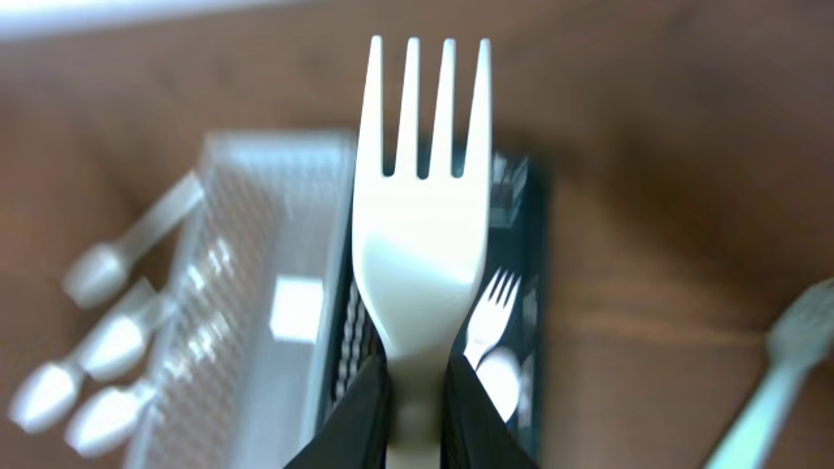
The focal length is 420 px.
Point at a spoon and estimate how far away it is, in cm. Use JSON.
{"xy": [99, 271], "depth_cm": 43.8}
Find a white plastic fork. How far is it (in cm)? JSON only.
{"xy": [493, 310], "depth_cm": 31.5}
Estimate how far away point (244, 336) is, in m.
0.331
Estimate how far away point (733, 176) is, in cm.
30.3
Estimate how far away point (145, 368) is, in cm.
39.1
